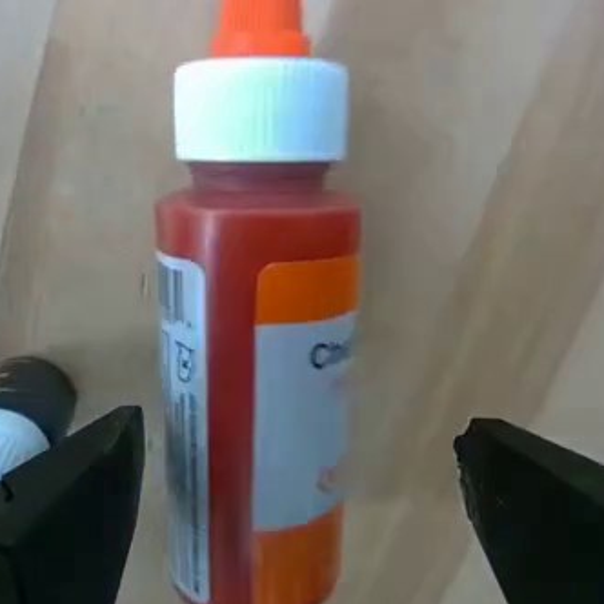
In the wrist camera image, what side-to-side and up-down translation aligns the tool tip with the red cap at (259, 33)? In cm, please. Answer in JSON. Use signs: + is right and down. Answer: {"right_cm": -0.9, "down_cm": -6.7}
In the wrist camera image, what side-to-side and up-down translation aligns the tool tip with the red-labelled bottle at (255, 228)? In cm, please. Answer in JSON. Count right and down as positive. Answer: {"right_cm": -1.0, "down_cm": -4.0}
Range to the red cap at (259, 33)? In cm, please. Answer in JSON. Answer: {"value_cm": 8.7}
